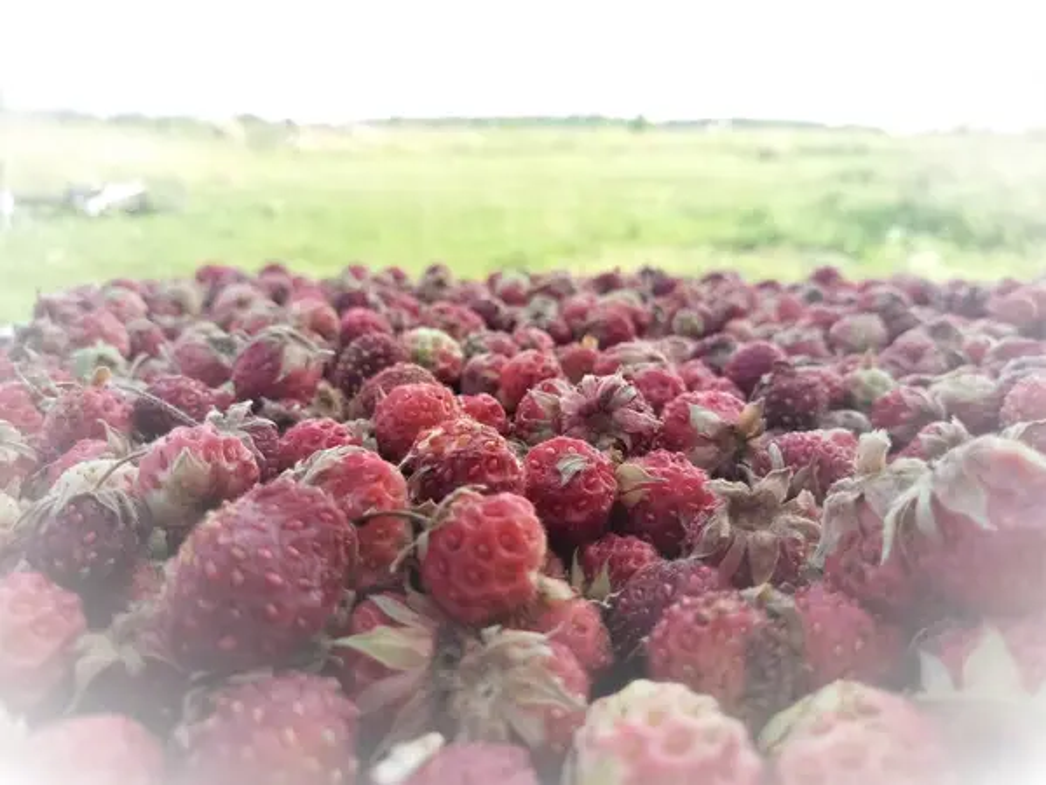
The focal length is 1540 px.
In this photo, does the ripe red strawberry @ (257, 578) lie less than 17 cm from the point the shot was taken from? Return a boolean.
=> true
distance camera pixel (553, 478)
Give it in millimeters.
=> Estimated at 154 mm.
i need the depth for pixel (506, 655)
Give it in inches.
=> The camera is 4.9 in from pixel (506, 655).
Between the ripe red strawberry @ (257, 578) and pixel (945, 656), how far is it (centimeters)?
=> About 5.5 cm apart.
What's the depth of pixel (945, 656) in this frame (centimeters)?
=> It's about 12.2 cm away.
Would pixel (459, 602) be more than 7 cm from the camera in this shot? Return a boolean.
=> true
